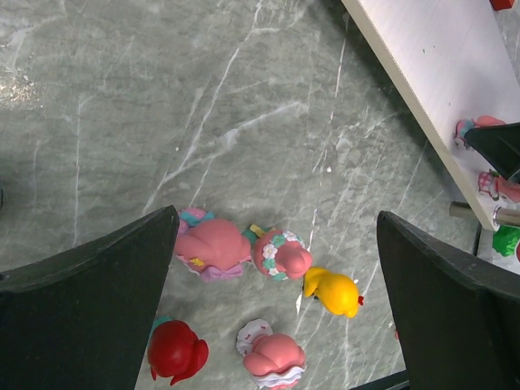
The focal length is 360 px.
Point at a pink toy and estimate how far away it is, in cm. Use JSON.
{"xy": [275, 360], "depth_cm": 28.5}
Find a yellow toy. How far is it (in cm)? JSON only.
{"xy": [336, 290], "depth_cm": 33.4}
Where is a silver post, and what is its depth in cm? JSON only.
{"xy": [505, 217], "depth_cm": 49.0}
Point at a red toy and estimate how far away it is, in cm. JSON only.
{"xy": [178, 354], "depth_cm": 23.4}
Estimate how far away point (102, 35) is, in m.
0.23
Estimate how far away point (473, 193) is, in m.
0.45
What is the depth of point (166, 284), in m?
0.28
